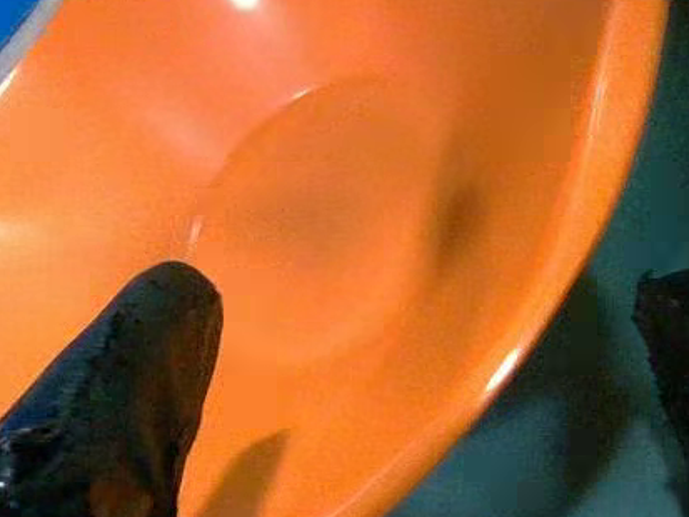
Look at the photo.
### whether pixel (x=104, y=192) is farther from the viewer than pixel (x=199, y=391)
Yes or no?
yes

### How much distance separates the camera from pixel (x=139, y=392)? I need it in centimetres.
approximately 7.4 centimetres

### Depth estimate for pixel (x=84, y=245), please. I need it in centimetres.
approximately 21.0 centimetres

